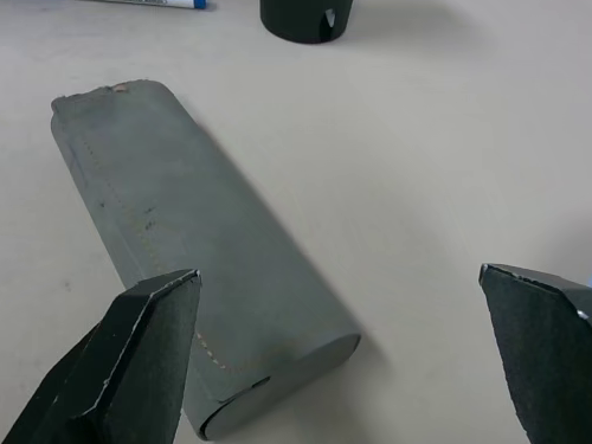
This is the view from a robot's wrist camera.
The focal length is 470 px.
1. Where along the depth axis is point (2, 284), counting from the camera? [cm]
15.7 centimetres
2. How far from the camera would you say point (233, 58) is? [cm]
26.3 centimetres
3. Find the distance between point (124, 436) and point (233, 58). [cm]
23.4 centimetres
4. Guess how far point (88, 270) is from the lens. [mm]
168 millimetres
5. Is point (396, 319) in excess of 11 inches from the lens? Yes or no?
no
